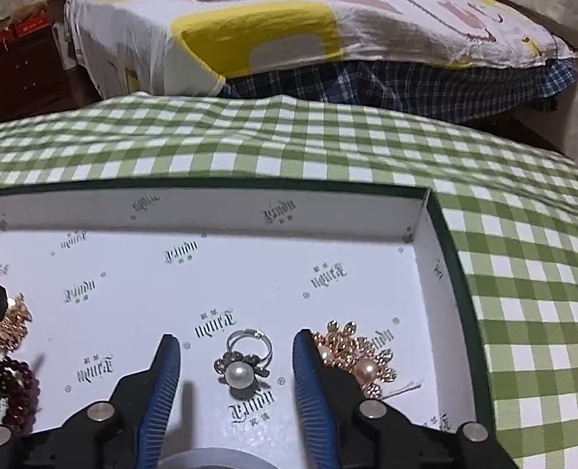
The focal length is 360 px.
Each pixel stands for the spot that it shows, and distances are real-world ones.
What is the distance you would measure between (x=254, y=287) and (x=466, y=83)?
2.335 ft

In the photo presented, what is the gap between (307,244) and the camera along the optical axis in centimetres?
18.6

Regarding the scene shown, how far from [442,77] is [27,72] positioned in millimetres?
1997

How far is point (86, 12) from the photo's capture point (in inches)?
36.78

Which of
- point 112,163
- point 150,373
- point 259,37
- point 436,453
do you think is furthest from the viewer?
point 259,37

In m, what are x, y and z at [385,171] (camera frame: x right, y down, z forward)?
(0.063, -0.041, 0.223)

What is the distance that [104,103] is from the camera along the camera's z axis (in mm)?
337

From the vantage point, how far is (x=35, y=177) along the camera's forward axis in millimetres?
237

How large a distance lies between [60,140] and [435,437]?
34.9 cm

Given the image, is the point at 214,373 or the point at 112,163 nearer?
the point at 214,373

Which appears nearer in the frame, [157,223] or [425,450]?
[425,450]

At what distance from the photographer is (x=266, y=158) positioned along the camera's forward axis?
0.223 meters

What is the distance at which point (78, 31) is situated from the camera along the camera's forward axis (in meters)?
1.165

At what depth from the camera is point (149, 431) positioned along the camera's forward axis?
7.0 centimetres

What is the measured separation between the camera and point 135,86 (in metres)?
0.516

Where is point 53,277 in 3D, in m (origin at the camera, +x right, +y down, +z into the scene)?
(-0.131, 0.023, 0.166)

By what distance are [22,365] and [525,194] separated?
35.1 centimetres
